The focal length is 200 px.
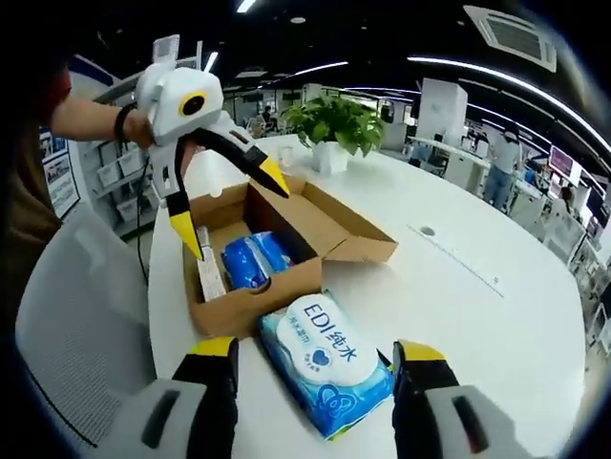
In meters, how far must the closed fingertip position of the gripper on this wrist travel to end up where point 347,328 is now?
0.064

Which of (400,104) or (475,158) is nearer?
(475,158)

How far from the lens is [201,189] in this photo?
0.622 metres

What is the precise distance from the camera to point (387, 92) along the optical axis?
4.471 metres

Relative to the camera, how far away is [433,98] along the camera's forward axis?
10.889 feet

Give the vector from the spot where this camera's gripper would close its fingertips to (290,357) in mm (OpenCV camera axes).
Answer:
(-33, 42, 31)

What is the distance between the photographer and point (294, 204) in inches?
17.28

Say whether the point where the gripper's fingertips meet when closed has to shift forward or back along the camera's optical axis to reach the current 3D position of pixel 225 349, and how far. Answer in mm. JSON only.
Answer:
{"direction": "back", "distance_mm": 44}

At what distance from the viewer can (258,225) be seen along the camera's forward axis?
1.324 feet

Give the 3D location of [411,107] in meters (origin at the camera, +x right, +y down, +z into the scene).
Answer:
(2.721, -3.920, 4.159)

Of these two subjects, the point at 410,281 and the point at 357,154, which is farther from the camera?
the point at 357,154

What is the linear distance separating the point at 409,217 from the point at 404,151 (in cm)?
372.0

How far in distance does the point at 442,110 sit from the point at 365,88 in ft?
8.794

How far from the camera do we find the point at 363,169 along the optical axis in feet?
2.630

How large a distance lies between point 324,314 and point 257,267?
112 mm

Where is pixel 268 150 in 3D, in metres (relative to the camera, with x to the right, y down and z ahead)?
(-0.278, -0.581, 1.090)

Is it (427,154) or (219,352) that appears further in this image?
(427,154)

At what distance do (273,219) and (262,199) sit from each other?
0.061m

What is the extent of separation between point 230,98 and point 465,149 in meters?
6.742

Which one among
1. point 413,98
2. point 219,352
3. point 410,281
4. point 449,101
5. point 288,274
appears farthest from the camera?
point 413,98

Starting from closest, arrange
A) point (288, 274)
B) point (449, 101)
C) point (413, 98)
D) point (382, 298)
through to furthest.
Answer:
point (288, 274) → point (382, 298) → point (449, 101) → point (413, 98)

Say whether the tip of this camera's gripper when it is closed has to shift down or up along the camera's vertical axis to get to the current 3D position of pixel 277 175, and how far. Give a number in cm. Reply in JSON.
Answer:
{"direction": "up", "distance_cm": 13.3}

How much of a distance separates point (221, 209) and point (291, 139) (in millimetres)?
1327

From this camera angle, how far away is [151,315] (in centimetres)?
23.5

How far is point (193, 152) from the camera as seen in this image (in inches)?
7.40

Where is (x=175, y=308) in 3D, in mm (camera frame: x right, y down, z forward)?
(-222, 97, 253)

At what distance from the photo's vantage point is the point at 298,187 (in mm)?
499
